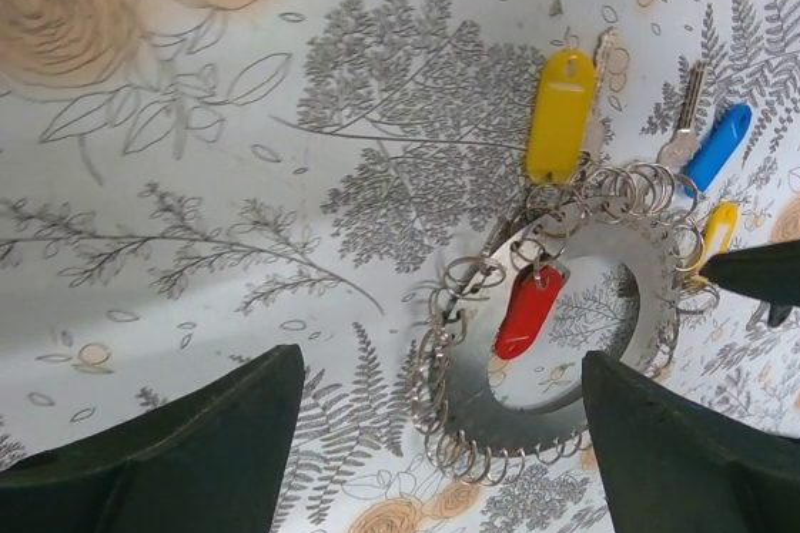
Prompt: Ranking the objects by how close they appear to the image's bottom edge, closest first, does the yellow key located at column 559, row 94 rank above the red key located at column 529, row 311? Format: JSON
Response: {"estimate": "no"}

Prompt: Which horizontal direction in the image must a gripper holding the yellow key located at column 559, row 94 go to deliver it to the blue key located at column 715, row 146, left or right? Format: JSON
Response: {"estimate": "right"}

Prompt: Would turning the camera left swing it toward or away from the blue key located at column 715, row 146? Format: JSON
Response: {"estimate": "away from"}

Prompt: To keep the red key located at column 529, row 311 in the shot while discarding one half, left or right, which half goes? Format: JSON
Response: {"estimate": "left"}

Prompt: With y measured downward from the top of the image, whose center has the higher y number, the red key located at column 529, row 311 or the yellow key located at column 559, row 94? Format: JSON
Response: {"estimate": "the red key"}

